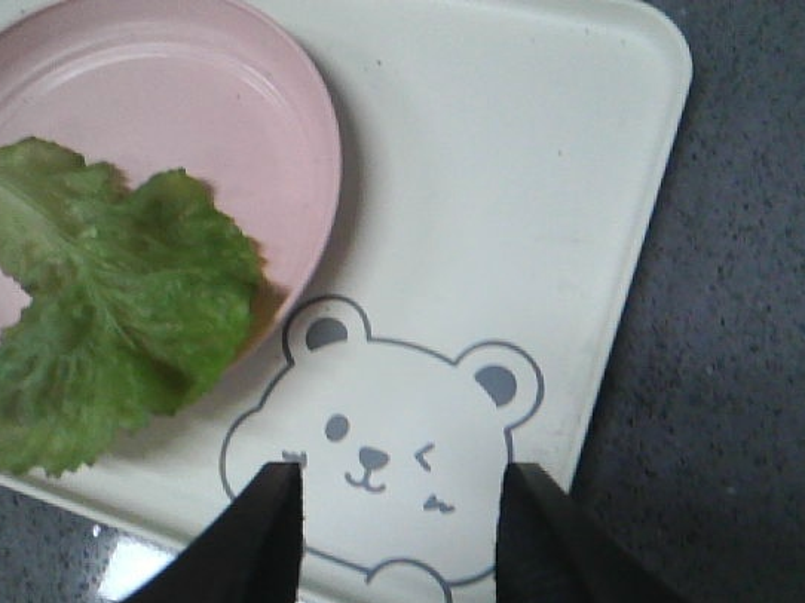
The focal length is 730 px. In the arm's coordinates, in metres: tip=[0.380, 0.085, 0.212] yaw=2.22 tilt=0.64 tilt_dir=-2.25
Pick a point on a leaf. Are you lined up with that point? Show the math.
Leaf: pixel (109, 314)
Where the gripper would land if lowered vertically: (470, 519)
Gap right in the picture ≈ -0.131 m
Gap up in the picture ≈ 0.073 m
Picture right, in the arm's axes = (cos(yaw), sin(yaw)) = (cos(2.22), sin(2.22)) = (-0.605, 0.797)
Picture up, in the arm's axes = (-sin(yaw), cos(yaw)) = (-0.797, -0.605)
Move = gap right * picture right + gap up * picture up = -0.131 * (-0.605, 0.797) + 0.073 * (-0.797, -0.605) = (0.021, -0.149) m
Target = tip + move = (0.380, 0.085) + (0.021, -0.149) = (0.401, -0.064) m
Length of the move = sqrt(0.021^2 + (-0.149)^2) = 0.150 m
Lined up (within 0.02 m)? 0.150 >= 0.02, so no
